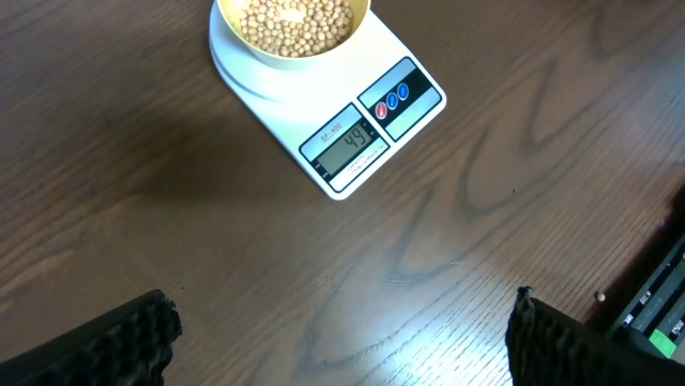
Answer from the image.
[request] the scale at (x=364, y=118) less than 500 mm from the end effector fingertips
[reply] yes
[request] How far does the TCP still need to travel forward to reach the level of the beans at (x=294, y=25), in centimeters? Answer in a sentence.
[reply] Measured along the approach axis, the fingertips are short of the beans at (x=294, y=25) by 25.9 cm.
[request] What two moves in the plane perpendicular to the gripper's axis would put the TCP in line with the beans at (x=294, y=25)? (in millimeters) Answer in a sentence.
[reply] In the tool frame, pointing the fingers straight at the beans at (x=294, y=25) calls for a shift of 43 mm to the left and 71 mm up.
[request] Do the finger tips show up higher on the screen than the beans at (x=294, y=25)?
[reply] No.
